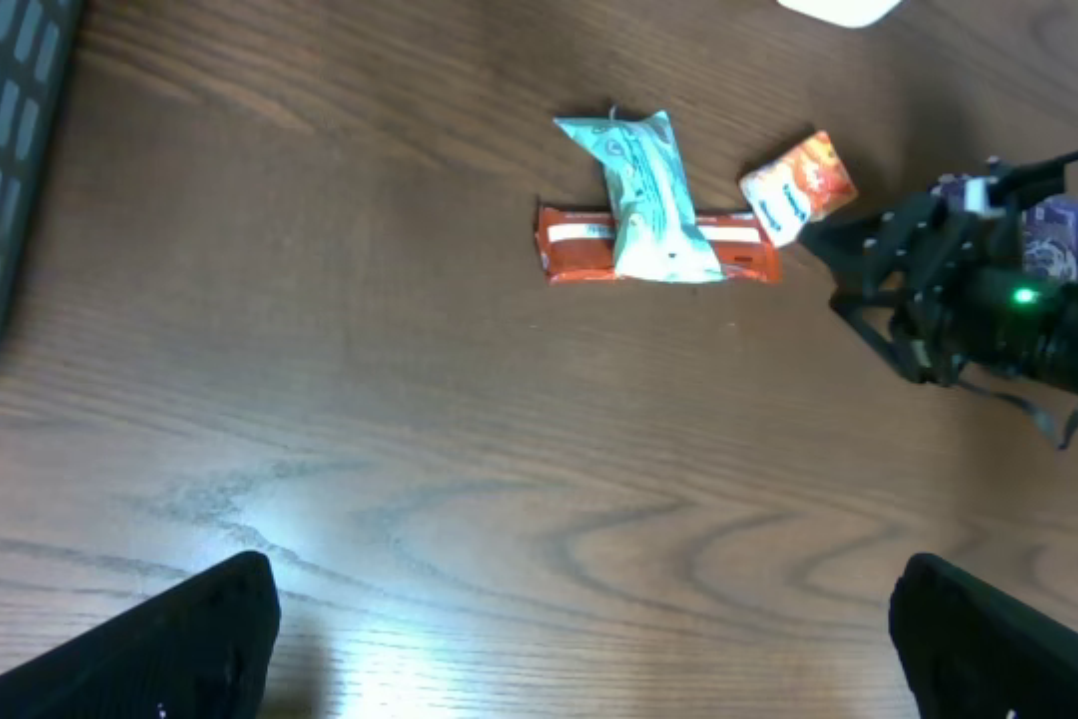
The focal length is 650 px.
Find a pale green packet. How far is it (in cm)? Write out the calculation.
Location: (665, 252)
Opposite edges: (612, 119), (669, 281)
Apparent size = √((669 - 612)² + (281 - 119)²) = 172 px
Actual size ≈ 10.4 cm
Distance = focal length · actual size / apparent size = 650 · 10.4 / 172 = 39.3 cm
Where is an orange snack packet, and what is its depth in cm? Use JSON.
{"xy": [571, 232], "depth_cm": 40.2}
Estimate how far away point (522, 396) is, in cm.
41.3
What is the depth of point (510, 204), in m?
0.408
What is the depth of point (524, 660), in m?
0.415
